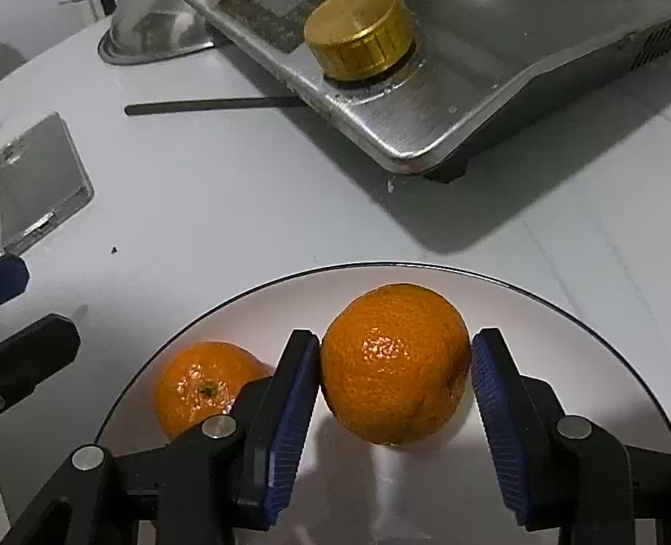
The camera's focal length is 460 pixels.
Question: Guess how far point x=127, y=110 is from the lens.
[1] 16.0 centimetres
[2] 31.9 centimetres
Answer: [2]

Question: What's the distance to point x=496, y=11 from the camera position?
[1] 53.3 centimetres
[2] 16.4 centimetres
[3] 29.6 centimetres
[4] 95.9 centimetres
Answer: [2]

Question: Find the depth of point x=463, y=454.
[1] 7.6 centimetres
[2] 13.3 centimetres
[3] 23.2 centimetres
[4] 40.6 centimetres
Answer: [2]

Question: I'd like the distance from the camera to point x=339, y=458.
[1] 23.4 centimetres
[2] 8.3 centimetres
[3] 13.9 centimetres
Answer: [3]

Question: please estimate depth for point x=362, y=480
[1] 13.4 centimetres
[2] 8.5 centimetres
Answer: [1]

